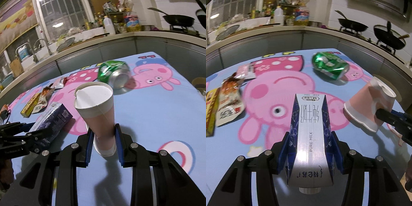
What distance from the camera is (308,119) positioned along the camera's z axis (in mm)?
112

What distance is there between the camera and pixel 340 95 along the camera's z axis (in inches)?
8.89

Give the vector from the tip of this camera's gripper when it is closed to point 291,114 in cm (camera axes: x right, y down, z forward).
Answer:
(-3.3, -2.1, 4.4)

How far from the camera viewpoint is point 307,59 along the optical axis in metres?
0.339

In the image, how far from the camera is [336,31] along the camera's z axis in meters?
0.589

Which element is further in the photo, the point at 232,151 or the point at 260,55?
the point at 260,55

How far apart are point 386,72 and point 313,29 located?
27.51 inches

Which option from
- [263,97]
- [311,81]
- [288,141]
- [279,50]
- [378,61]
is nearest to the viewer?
[288,141]

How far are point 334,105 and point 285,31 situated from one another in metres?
0.799

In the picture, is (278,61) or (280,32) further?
(280,32)

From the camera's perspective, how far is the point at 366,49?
0.525 metres

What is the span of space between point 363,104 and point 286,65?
0.253m

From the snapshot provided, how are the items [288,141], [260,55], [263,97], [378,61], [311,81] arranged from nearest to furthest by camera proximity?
[288,141] → [263,97] → [311,81] → [378,61] → [260,55]

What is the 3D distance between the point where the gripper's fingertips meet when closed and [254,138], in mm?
90

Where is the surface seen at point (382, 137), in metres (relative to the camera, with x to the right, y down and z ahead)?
(0.166, 0.074, 0.161)

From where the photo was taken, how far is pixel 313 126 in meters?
0.106

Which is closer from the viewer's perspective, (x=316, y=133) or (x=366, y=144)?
(x=316, y=133)

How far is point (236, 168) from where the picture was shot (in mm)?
47

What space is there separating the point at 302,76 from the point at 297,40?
2.515 ft

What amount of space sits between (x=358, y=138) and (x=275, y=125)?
0.152 metres

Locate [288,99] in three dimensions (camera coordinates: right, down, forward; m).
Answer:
(-0.042, -0.006, 0.194)

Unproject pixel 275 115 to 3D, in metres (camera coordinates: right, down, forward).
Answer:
(-0.060, 0.022, 0.166)

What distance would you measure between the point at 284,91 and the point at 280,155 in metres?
0.158

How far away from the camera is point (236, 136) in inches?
4.96

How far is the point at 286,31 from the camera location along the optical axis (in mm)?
648

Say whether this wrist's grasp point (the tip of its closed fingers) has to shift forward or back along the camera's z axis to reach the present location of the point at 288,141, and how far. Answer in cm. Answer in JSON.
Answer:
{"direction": "back", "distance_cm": 2.9}

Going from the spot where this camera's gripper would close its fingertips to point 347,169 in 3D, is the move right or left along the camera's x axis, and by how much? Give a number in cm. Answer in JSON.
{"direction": "right", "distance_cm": 2.9}
